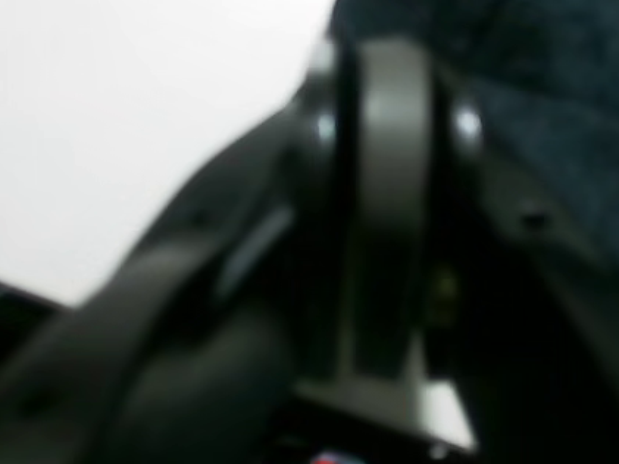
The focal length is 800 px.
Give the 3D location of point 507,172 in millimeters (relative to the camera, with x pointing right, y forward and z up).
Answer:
(23, 93, 7)

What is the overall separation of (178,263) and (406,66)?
0.131 feet

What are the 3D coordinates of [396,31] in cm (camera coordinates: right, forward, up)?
(1.4, 12.1, 3.1)

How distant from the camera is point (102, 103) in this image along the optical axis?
0.123m

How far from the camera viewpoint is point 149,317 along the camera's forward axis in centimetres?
7.1

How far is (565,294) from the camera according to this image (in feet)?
0.239

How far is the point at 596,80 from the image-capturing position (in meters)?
0.120

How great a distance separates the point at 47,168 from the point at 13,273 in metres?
0.016

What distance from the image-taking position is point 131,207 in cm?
12.1

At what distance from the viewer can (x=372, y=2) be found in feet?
0.400

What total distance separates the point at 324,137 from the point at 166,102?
37 mm

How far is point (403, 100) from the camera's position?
9.6 centimetres

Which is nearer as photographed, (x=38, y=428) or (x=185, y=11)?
(x=38, y=428)

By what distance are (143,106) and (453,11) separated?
0.050 meters

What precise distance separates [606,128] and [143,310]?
3.14 inches

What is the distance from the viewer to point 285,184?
0.091m

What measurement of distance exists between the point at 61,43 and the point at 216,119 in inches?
1.06

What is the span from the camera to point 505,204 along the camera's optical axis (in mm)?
87

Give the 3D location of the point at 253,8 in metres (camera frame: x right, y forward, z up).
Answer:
(-0.009, 0.123, 0.035)
